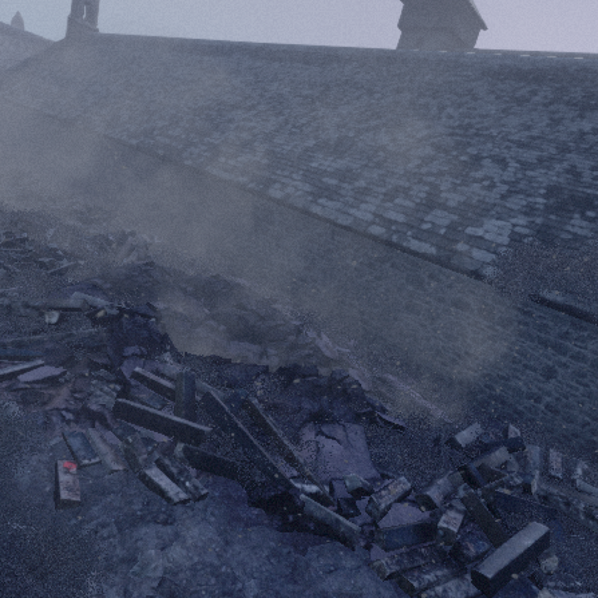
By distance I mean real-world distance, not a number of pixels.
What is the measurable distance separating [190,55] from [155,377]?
946 inches

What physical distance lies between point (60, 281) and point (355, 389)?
666 cm

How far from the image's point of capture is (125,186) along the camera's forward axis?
19248 mm

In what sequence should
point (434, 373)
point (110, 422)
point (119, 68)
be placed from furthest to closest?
1. point (119, 68)
2. point (434, 373)
3. point (110, 422)

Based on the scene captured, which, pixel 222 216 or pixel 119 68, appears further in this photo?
pixel 119 68

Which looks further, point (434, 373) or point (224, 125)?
point (224, 125)

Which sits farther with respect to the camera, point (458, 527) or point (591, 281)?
point (591, 281)

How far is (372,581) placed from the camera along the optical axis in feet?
15.3

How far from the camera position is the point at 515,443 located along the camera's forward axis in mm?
7269

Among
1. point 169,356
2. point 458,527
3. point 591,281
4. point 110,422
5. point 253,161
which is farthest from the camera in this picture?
point 253,161

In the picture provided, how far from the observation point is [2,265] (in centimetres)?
888

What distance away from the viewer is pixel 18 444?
477 centimetres

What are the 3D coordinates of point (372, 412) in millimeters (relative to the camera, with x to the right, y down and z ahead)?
(1220, 1928, 7242)

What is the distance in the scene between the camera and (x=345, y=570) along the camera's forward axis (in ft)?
15.5

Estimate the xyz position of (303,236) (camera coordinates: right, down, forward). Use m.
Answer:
(0.08, -1.85, 12.78)

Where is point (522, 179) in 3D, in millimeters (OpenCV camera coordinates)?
(5494, -2931, 11031)

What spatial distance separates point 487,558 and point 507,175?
923cm

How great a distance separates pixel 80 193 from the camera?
20279 millimetres

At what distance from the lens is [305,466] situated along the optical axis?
567 centimetres

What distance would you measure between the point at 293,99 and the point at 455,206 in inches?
368

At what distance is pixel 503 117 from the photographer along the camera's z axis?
42.2 feet

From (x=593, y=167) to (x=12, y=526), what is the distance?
13.0 meters

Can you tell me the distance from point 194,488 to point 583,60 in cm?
1622
